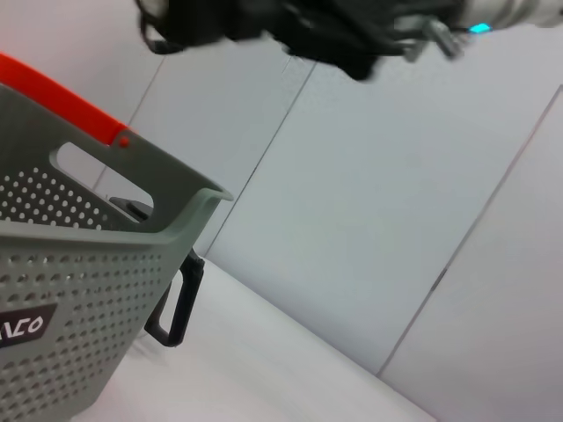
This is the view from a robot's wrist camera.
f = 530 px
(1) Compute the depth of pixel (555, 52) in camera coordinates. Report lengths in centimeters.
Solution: approx. 86.9 cm
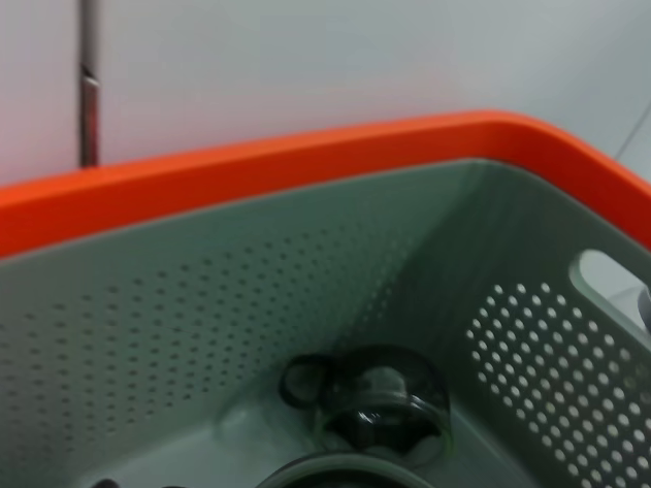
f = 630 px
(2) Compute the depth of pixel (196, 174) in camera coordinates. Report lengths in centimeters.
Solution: approx. 22.5 cm
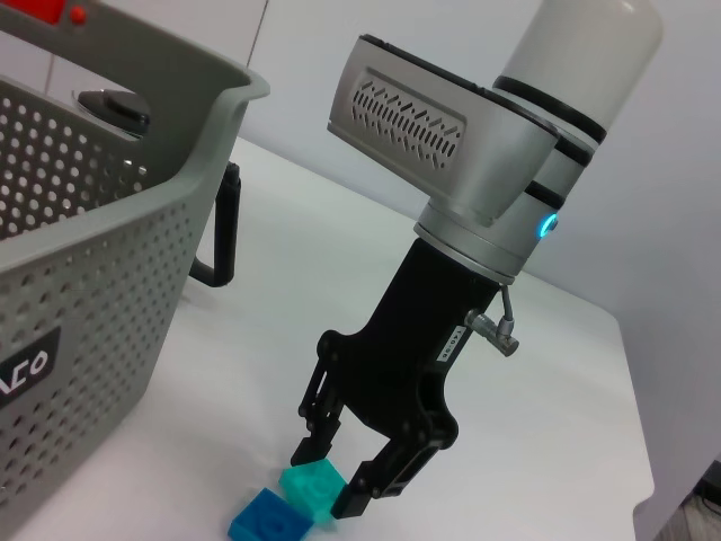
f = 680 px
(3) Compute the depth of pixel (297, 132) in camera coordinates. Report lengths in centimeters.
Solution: approx. 94.5 cm
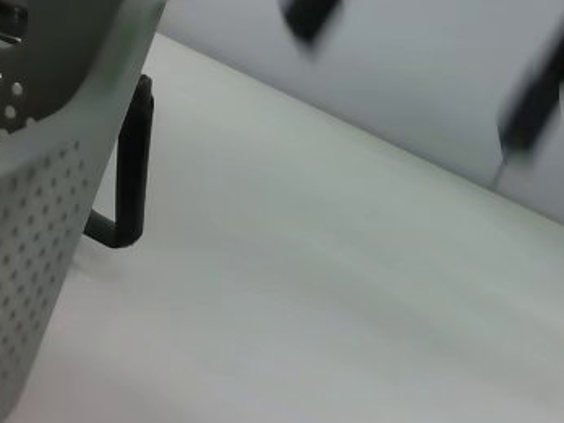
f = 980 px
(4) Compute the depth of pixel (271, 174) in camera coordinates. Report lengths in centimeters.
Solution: approx. 74.8 cm
